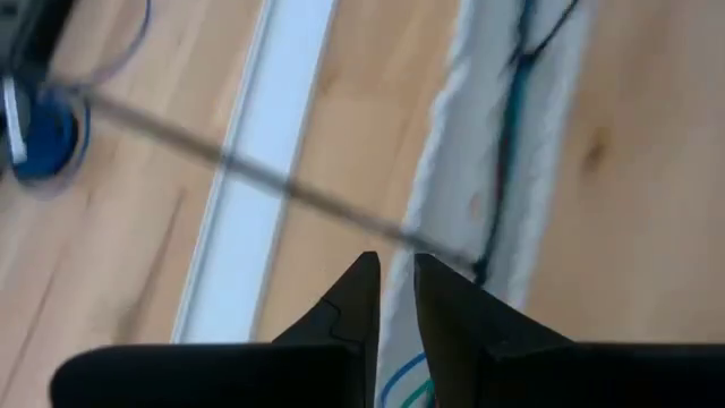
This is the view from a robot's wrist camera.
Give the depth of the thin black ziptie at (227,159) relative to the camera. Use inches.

9.1 in

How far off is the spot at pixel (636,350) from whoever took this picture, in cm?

3.5 cm

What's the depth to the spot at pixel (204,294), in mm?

219 mm

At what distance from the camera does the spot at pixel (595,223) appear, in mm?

169 mm

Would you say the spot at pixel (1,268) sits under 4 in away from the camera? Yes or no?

No

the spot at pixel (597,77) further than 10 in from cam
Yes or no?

No

